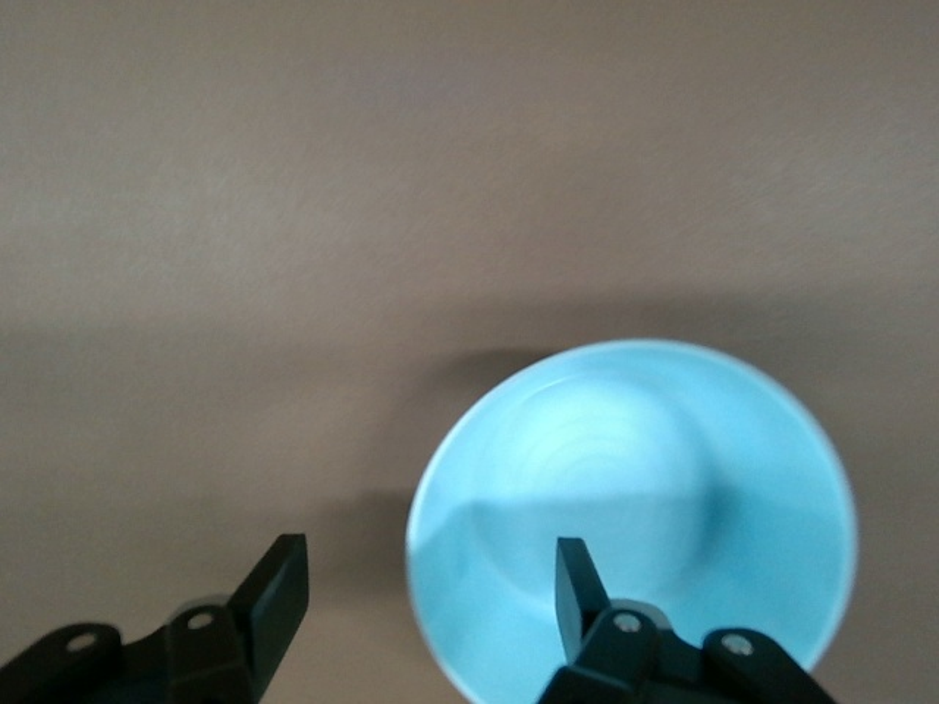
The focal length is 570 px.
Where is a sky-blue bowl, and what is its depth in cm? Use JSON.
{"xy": [634, 514], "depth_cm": 19.6}
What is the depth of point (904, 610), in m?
0.202
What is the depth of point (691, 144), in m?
0.180
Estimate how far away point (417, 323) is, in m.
0.189
